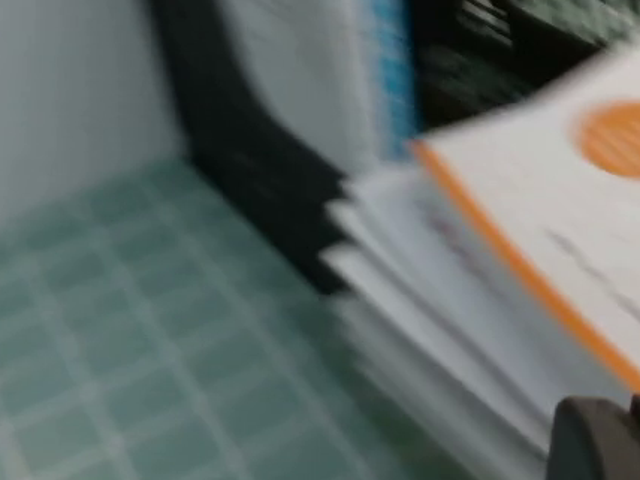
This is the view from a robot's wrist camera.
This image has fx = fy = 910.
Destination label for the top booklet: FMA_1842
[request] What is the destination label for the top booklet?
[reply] FMA_1842
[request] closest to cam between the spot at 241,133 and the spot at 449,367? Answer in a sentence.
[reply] I'd say the spot at 449,367.
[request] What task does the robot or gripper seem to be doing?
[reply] Handling books or papers
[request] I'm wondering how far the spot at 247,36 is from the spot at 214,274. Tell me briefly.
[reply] Just about 0.171 metres.
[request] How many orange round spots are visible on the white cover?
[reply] One
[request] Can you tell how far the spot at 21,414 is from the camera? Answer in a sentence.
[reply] The camera is 0.488 metres from the spot at 21,414.
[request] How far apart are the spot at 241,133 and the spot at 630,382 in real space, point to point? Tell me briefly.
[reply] About 0.279 metres.
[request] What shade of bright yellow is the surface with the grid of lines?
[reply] The surface with the grid of lines isn't yellow; it is a muted green.
